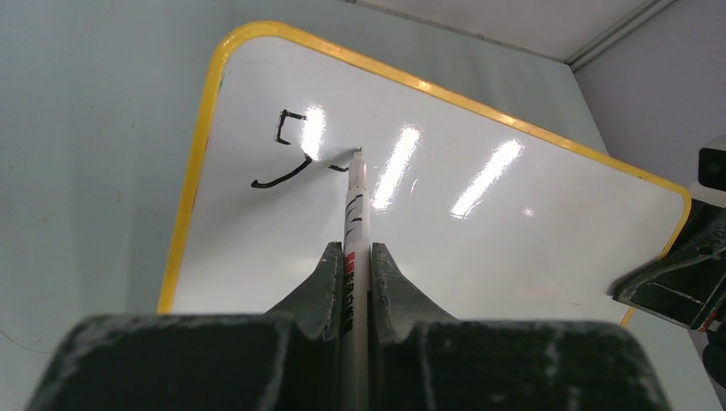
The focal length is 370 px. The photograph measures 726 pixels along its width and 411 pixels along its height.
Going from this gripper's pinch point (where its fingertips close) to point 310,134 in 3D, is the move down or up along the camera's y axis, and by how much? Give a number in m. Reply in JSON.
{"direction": "up", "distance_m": 0.055}

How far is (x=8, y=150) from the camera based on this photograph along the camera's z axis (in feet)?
0.889

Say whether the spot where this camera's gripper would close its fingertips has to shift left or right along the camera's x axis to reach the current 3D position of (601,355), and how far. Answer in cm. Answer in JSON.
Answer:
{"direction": "right", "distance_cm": 2.2}

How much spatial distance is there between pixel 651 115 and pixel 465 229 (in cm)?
71.3

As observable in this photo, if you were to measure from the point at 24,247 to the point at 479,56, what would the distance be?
0.650 meters

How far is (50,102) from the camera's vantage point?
0.969ft

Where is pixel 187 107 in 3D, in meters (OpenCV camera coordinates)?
(-0.170, -0.094, 0.350)

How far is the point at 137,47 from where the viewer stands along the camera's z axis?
1.141 ft

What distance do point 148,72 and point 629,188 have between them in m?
0.416

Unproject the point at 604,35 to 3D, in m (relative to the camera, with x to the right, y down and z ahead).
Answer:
(0.494, -0.352, 0.753)

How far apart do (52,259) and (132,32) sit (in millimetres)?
223

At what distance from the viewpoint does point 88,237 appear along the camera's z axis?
27.5 centimetres

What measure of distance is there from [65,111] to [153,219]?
11.4 centimetres

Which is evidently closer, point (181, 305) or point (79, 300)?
point (181, 305)

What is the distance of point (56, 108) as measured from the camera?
29.6 centimetres

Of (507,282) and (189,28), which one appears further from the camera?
(189,28)

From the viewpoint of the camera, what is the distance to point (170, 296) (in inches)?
7.66

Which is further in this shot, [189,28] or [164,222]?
[189,28]

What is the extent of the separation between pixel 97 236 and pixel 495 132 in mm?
294

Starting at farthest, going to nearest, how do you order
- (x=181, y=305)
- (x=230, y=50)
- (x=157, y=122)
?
(x=157, y=122) > (x=181, y=305) > (x=230, y=50)

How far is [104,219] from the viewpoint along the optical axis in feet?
0.931

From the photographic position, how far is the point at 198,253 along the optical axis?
0.190 metres

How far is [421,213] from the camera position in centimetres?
21.9

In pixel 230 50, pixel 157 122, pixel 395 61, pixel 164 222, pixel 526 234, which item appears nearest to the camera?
pixel 230 50

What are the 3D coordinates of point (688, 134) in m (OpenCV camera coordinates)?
(0.585, -0.130, 0.661)

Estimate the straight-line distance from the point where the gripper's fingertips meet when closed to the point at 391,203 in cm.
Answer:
6.8

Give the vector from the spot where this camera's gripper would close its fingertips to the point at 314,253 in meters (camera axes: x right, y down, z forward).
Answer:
(-0.028, 0.009, 0.063)
